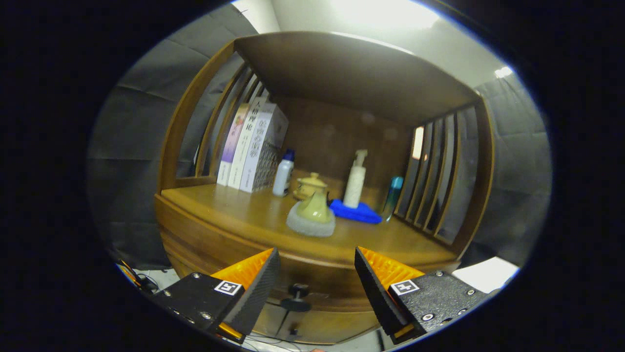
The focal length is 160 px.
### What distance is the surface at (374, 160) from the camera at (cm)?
51.2 cm.

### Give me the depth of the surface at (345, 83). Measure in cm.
33.6 cm.

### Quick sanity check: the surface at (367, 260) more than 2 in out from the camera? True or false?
True.

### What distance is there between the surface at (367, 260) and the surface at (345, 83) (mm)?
431 mm.

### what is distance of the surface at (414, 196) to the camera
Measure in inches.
16.0 in.

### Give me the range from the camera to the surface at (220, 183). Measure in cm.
34.8 cm.

